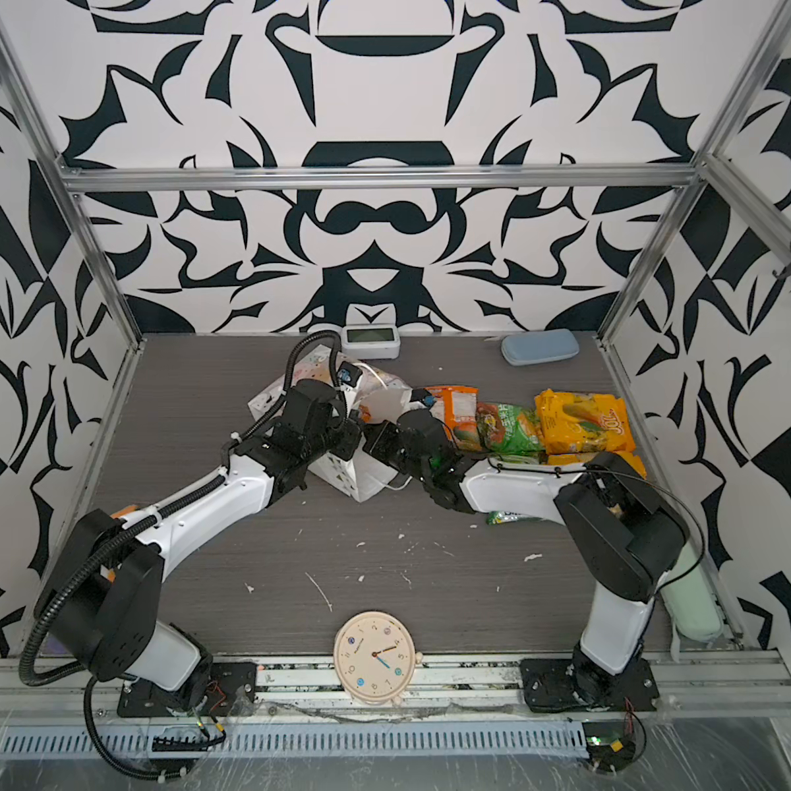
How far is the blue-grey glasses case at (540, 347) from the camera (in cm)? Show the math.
Opposite edges: (501, 350), (578, 344)
Physical size ~ 18.6 cm
Size in pixels = sqrt((578 - 501)**2 + (350 - 344)**2) = 77 px
Focal length ~ 500 px
Depth = focal length * physical size / size in pixels = 500 * 18.6 / 77 = 120.8 cm
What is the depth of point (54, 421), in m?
0.962
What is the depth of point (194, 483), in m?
0.548
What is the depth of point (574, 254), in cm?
110.8
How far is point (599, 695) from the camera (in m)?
0.661
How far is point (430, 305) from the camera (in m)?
1.227
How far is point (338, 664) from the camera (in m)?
0.748
